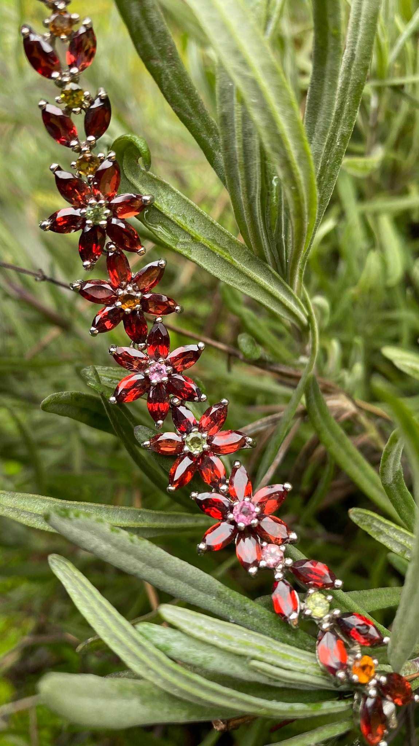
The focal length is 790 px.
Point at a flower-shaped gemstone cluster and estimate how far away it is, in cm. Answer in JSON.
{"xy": [198, 444], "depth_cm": 10.3}
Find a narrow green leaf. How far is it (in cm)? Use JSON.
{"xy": [161, 662], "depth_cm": 8.2}
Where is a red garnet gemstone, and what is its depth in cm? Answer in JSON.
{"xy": [359, 629], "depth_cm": 9.2}
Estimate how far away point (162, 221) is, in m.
0.096
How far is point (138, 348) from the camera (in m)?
0.107
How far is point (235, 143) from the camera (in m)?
0.092
